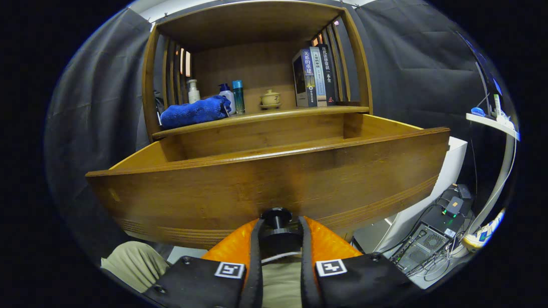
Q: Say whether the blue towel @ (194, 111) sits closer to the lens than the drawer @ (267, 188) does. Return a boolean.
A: False
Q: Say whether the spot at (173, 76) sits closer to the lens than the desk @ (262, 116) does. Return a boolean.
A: False
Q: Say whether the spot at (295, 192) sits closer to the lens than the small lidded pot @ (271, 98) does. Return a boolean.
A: True
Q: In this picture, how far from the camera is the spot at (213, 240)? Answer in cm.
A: The camera is 15 cm from the spot at (213, 240).
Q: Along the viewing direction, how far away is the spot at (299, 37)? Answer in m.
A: The camera is 0.54 m from the spot at (299, 37).
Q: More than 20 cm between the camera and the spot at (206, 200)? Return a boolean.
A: False
